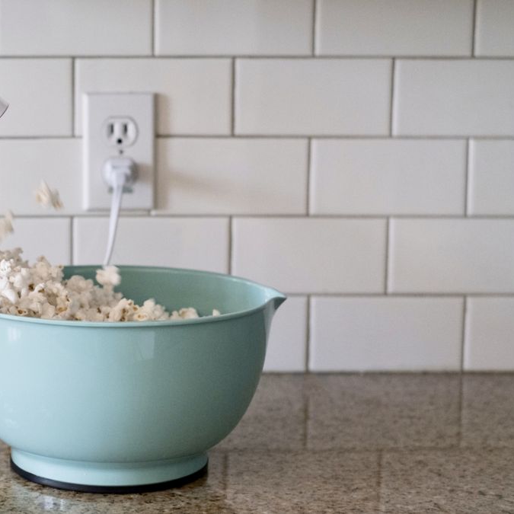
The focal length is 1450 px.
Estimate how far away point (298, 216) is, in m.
1.452
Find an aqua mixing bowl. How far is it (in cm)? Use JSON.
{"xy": [116, 381], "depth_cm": 105.5}
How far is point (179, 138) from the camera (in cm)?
144.0
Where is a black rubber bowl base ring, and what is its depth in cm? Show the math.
Location: (108, 488)
Opposite edges: (10, 467), (203, 476)
Apparent size = √((203 - 10)² + (476 - 467)²) = 193 px
Actual size ≈ 14.9 cm
Depth = focal length · actual size / apparent size = 1450 · 14.9 / 193 = 111.9 cm
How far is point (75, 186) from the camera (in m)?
1.442
